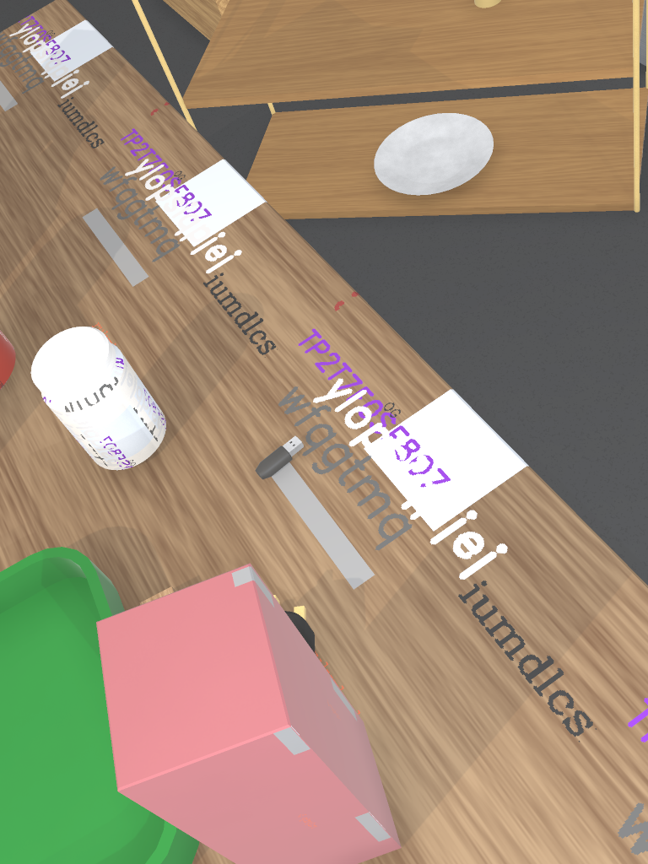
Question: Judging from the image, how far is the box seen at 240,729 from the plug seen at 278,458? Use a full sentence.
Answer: Measured in 3D, the distance from the box seen at 240,729 to the plug seen at 278,458 is 321 millimeters.

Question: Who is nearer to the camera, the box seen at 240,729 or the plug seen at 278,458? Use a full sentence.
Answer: Between the plug seen at 278,458 and the box seen at 240,729, the nearer to the camera turns out to be the box.

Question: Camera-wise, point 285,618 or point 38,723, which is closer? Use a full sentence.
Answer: Between point 285,618 and point 38,723, the one closer to the camera is point 285,618.

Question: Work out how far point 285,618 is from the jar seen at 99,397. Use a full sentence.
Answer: The segment joining point 285,618 and the jar seen at 99,397 has a length of 272 millimeters.

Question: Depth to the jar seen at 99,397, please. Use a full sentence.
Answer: The range from the camera to the jar seen at 99,397 is 635 millimeters.

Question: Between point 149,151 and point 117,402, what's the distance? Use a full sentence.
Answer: In the real scene, point 149,151 and point 117,402 are separated by 370 millimeters, point to point.

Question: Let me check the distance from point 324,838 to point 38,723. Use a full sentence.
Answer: Measured in 3D, the distance from point 324,838 to point 38,723 is 229 millimeters.

